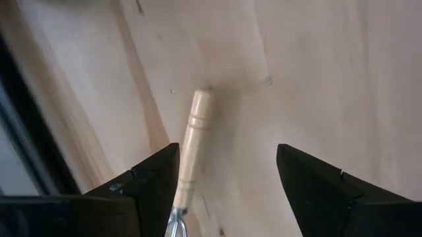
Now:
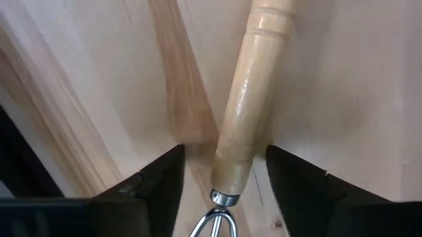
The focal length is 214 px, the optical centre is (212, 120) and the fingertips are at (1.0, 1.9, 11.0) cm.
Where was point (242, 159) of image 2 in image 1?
[187, 187]
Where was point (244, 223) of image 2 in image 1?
[198, 229]
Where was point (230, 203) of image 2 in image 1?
[182, 214]
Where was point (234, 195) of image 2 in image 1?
[183, 209]
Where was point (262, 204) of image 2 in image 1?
[208, 217]
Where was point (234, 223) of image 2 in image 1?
[185, 228]
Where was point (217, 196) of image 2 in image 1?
[174, 209]
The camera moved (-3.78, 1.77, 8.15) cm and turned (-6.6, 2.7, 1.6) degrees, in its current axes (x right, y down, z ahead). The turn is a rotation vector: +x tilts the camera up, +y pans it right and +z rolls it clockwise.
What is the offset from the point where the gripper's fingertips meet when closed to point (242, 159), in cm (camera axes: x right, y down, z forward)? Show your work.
Match in image 1: (187, 187)
Lens distortion: small
Corrected for the turn = (187, 187) rotated by (6.6, -2.7, -1.6) degrees = (179, 162)
Shift in x = 179 − 242 = -63 px
Pixels from centre = 179 − 212 = -33 px
Depth = (focal length × move right − pixels from centre × move ahead) / shift = (214 × (-3.78) − (-33) × 8.15) / (-63) = (-808.92 − (-268.95)) / (-63) = -539.97 / (-63) = 8.6 cm
Right of the camera = (x − centre x) × depth / focal length = (242 − 212) × 8.6 / 214 = 1.2 cm
Down from the camera = (y − centre y) × depth / focal length = (159 − 120) × 8.6 / 214 = 1.6 cm
From the fingertips = (right, down, depth) − fingertips = (1.2, 1.6, 8.6) − (1.0, 1.9, 11.0) = (0.2, -0.3, -2.4) cm
Between the fingers? maybe
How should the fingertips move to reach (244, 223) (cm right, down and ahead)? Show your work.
Match in image 1: (198, 229)
Lens distortion: small
Corrected for the turn = (198, 229) rotated by (6.6, -2.7, -1.6) degrees = (191, 200)
Shift in x = 191 − 244 = -53 px
Pixels from centre = 191 − 212 = -21 px
Depth = (focal length × move right − pixels from centre × move ahead) / shift = (214 × (-3.78) − (-21) × 8.15) / (-53) = (-808.92 − (-171.15)) / (-53) = -637.77 / (-53) = 12.0 cm
Right of the camera = (x − centre x) × depth / focal length = (244 − 212) × 12.0 / 214 = 1.8 cm
Down from the camera = (y − centre y) × depth / focal length = (223 − 120) × 12.0 / 214 = 5.8 cm
From the fingertips = (right, down, depth) − fingertips = (1.8, 5.8, 12.0) − (1.0, 1.9, 11.0) = (0.8, 3.9, 1.0) cm
Between the fingers? no
